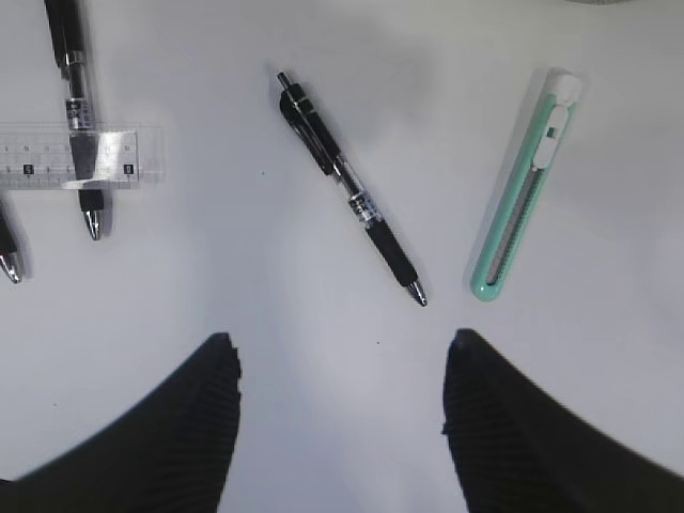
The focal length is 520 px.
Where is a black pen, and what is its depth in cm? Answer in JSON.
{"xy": [347, 187], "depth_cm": 28.0}
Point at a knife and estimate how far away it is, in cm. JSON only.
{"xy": [524, 204], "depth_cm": 28.5}
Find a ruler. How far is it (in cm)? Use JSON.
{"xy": [43, 159], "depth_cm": 27.1}
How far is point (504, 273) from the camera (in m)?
0.29
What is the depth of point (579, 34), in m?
0.28
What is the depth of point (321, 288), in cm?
29.4
